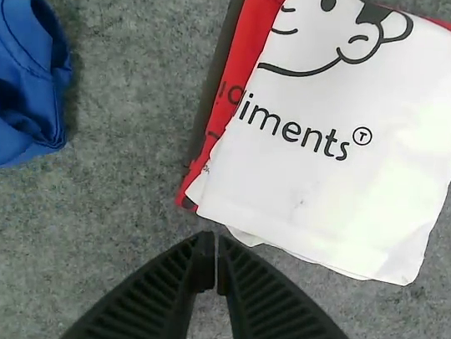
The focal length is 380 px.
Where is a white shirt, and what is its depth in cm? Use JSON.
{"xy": [359, 148], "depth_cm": 23.6}
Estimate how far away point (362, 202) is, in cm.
23.3
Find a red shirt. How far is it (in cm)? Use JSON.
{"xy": [243, 80], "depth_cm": 24.7}
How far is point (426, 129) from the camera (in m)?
0.23
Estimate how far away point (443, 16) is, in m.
0.30
